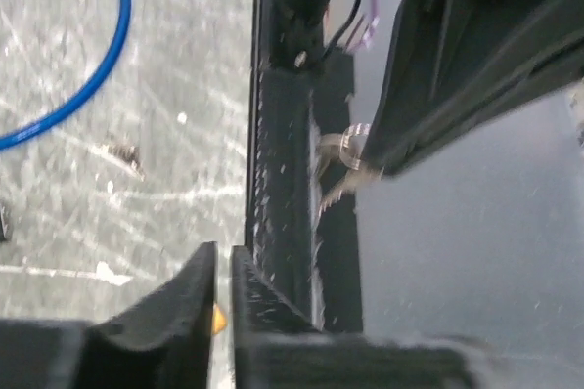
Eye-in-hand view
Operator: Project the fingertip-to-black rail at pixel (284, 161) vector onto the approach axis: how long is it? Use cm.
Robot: 24.8
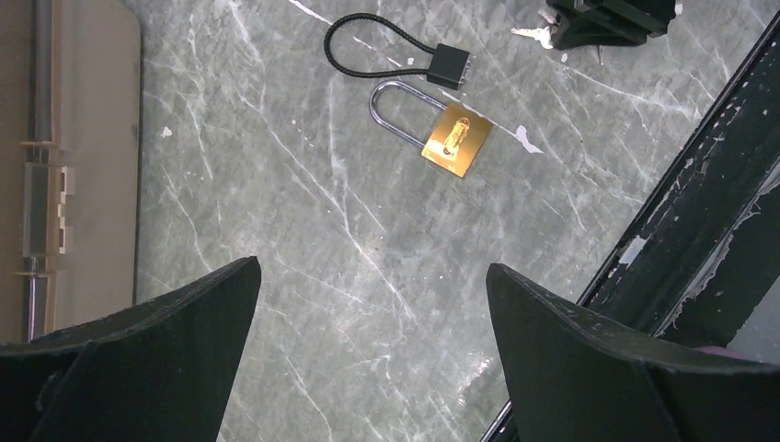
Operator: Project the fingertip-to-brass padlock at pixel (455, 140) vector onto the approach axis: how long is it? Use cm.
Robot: 20.7
